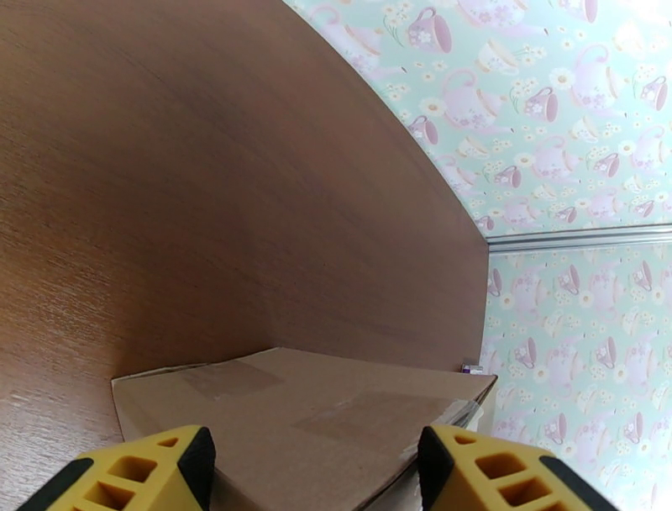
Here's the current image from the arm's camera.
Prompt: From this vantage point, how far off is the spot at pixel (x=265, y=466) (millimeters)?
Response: It's 92 mm away.

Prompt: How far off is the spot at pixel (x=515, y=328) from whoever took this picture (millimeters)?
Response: The spot at pixel (x=515, y=328) sits about 689 mm away.

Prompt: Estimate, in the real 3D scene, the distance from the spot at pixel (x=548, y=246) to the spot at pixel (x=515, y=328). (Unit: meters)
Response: Roughly 0.203 m in a straight line.

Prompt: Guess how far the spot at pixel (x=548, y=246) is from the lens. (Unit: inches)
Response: Estimated at 26.8 in.

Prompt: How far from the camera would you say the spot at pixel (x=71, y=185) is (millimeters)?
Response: Approximately 158 mm.

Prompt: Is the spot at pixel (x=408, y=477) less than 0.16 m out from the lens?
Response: yes

